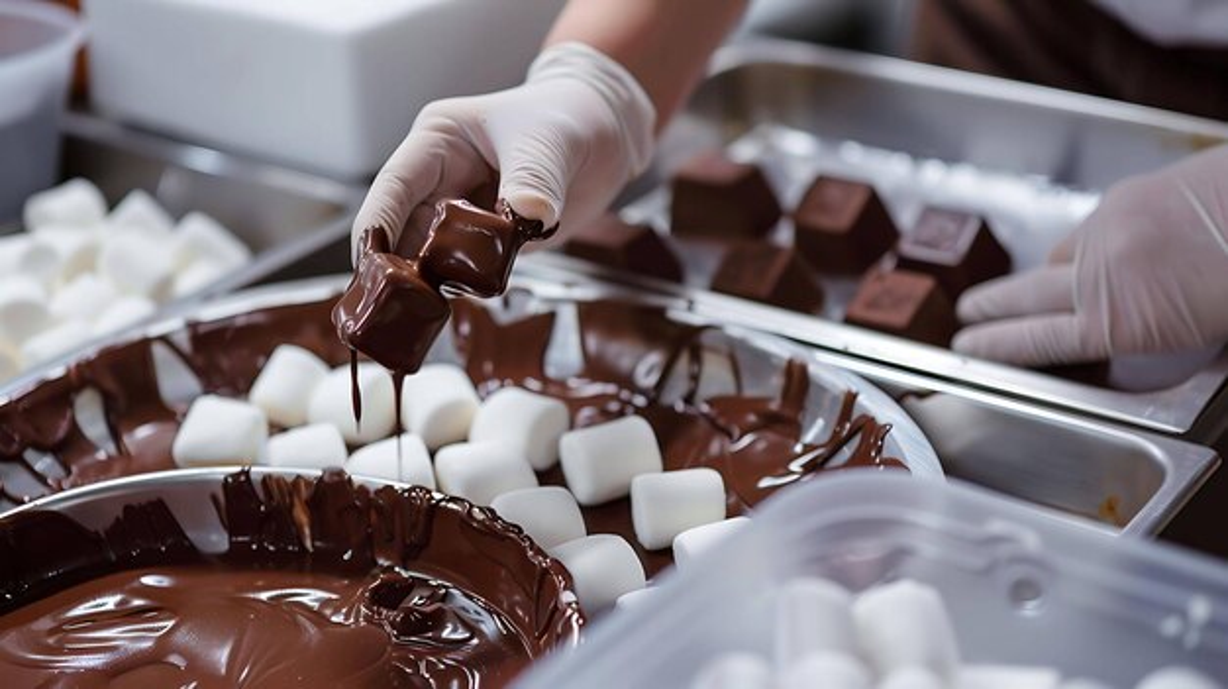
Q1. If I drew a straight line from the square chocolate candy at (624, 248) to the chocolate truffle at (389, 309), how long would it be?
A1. 26.8 centimetres.

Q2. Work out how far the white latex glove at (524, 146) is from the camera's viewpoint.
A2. 105.9 centimetres.

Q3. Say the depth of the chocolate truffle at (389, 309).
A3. 95.9 centimetres.

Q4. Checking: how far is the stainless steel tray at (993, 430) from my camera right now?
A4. 106.8 centimetres.

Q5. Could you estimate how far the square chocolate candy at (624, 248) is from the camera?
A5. 120.7 centimetres.

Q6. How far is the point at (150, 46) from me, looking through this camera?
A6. 137.5 centimetres.

